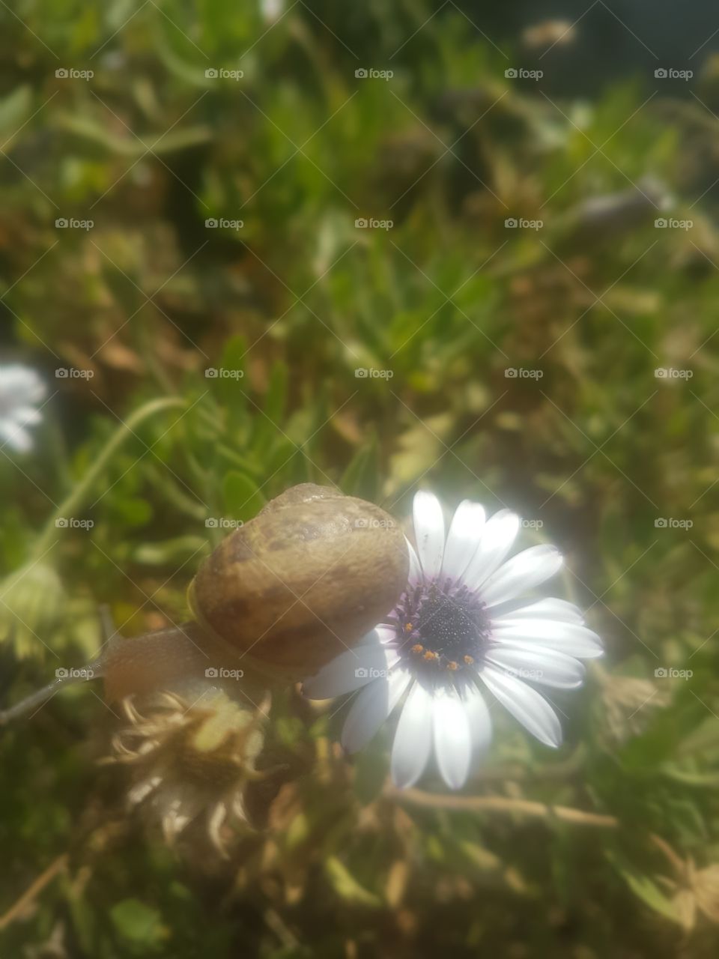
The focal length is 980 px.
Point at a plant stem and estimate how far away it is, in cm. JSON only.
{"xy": [99, 467], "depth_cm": 16.7}
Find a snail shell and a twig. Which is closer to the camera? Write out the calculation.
Snail shell: pixel (303, 579), depth ≈ 12.2 cm
Twig: pixel (500, 805), depth ≈ 16.5 cm
Comparison: 12.2 < 16.5
Answer: snail shell
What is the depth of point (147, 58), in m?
0.227
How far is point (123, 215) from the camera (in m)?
0.230
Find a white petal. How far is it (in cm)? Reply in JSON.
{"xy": [550, 636], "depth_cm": 14.8}
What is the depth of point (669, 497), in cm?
21.2
